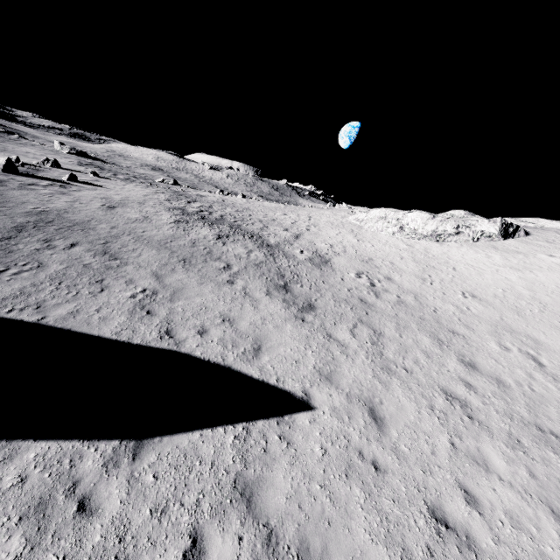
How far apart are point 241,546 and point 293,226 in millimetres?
25375

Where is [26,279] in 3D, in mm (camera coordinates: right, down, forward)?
(-8835, -15, 9766)

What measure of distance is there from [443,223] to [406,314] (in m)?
15.2

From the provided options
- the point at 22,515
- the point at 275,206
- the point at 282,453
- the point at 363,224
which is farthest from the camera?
the point at 275,206

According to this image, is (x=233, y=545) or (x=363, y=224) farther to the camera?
(x=363, y=224)

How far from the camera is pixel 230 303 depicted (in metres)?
11.5

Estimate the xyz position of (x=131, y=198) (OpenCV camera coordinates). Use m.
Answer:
(-12.79, -7.05, 24.14)

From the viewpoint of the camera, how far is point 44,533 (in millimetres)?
4355

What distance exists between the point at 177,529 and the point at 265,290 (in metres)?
9.37

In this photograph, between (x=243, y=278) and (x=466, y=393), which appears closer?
(x=466, y=393)

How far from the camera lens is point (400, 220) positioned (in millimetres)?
26219

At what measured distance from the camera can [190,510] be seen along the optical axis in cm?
499

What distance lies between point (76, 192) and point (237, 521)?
24.1m

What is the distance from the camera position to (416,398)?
28.3 ft

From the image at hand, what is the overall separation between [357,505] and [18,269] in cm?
1285

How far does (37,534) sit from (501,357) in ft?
46.8

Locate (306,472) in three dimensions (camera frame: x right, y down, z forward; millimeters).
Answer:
(574, 4151, 6023)

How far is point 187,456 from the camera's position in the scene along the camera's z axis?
19.2 ft

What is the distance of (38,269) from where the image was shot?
1046 centimetres

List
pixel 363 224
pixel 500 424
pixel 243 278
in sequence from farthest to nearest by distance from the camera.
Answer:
pixel 363 224, pixel 243 278, pixel 500 424

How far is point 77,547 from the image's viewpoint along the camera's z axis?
4.29 metres

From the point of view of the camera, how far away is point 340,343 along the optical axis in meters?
10.5

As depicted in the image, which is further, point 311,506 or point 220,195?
point 220,195
